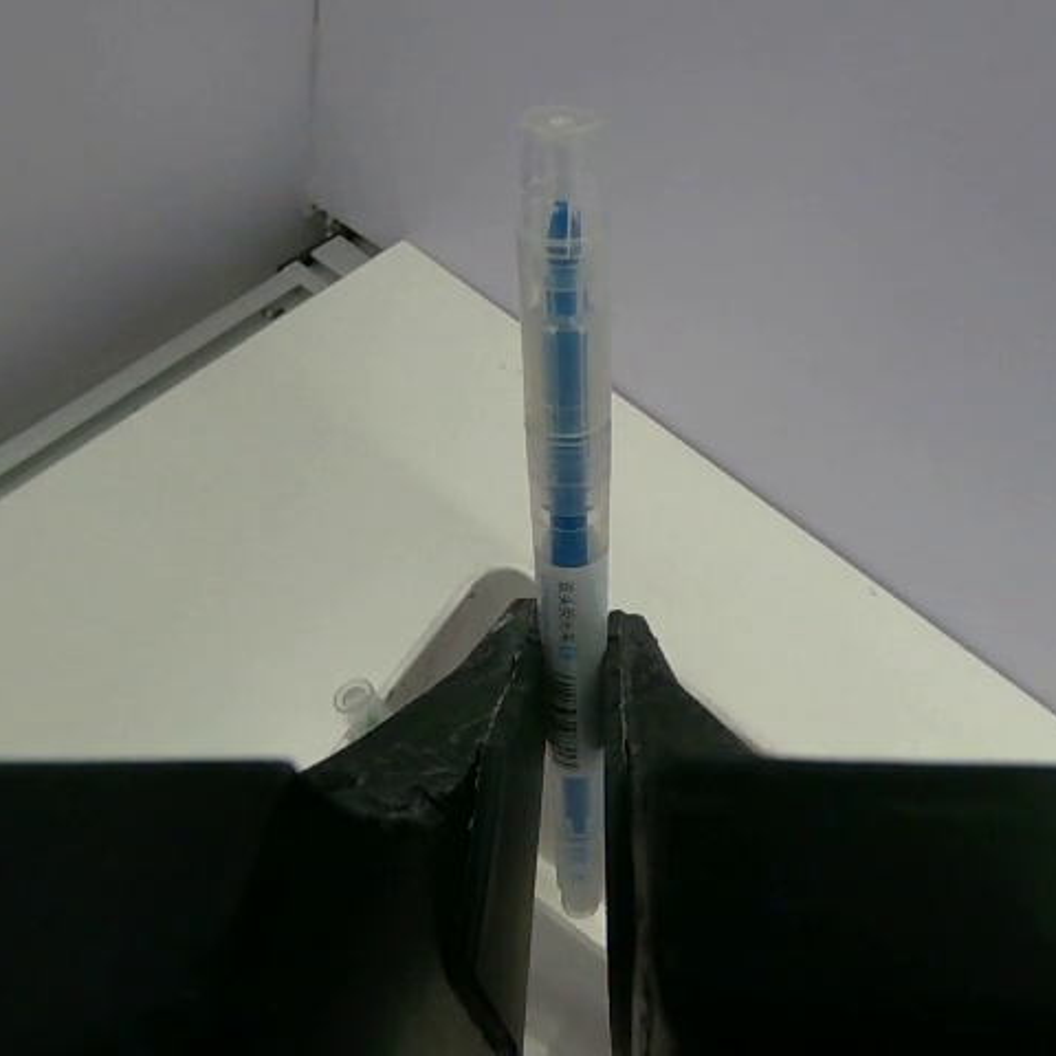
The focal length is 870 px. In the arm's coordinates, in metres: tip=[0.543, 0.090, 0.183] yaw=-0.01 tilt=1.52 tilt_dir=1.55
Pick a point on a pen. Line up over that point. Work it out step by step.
Pen: pixel (559, 229)
Where the gripper would land: (410, 872)
Error right in the image ≈ -0.028 m, ignoring height (the point only appears right of the landing spot because of the viewpoint)
Error up in the image ≈ -0.001 m
Image right, in the arm's axes = (cos(yaw), sin(yaw)) = (cos(-0.01), sin(-0.01)) = (1.000, -0.010)
Image up, in the arm's axes = (-sin(yaw), cos(yaw)) = (0.010, 1.000)
Move = error right * image right + error up * image up = -0.028 * (1.000, -0.010) + (-0.001) * (0.010, 1.000) = (-0.028, -0.001) m
Goal = tip + move = (0.543, 0.090) + (-0.028, -0.001) = (0.515, 0.089) m
Length of the move = sqrt((-0.028)^2 + (-0.001)^2) = 0.028 m
Lined up to begin with (within 0.02 m)? 0.028 >= 0.02, so no
